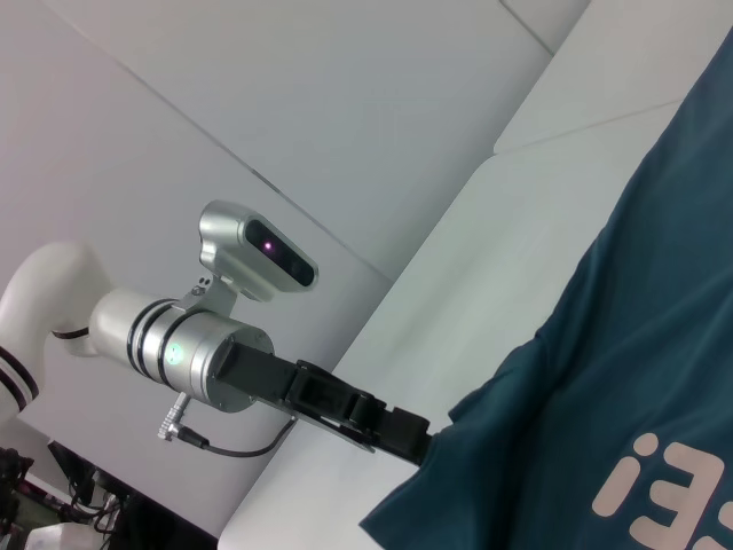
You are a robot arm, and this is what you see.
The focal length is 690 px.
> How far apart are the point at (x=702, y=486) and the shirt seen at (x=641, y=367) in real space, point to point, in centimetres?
8.7 cm
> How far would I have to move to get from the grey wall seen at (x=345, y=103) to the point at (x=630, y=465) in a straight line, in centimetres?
67.4 cm
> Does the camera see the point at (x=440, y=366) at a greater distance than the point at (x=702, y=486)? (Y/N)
Y
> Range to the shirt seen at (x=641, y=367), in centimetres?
40.5 cm
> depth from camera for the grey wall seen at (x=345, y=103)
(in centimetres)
92.9 cm
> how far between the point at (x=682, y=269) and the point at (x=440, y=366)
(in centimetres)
26.0 cm
